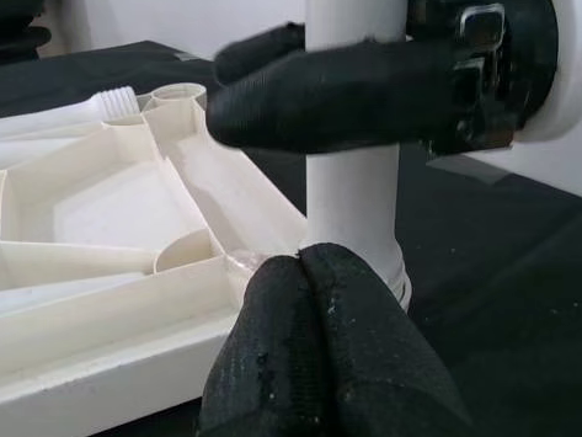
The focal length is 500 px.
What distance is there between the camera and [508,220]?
0.363 metres

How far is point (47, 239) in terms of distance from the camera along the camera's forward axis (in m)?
0.274

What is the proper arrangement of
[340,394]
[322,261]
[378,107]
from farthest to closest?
[378,107]
[322,261]
[340,394]

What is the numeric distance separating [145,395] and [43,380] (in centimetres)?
3.7

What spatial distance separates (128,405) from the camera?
0.193 metres

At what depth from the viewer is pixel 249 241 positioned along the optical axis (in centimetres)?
26.5

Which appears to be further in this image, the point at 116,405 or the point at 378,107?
the point at 116,405

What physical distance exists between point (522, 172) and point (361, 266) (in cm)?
38.8

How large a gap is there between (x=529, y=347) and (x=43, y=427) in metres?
0.220

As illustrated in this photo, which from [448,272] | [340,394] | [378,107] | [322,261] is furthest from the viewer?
[448,272]

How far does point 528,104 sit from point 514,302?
170mm

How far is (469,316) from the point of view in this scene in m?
0.274

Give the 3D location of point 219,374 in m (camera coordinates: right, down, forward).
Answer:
(-0.009, 0.021, 0.067)

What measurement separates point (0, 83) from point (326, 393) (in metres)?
0.921

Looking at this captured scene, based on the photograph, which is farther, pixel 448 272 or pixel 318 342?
pixel 448 272

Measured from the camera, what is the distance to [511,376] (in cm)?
23.9

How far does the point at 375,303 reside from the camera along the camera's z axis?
0.074m

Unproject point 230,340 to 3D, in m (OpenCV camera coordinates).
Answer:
(-0.008, 0.017, 0.072)

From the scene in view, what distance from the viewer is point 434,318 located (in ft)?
0.896

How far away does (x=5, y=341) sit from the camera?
186mm

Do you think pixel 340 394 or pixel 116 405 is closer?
pixel 340 394

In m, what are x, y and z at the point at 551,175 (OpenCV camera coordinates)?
(0.205, -0.034, 0.409)

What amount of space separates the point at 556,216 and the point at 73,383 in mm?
332
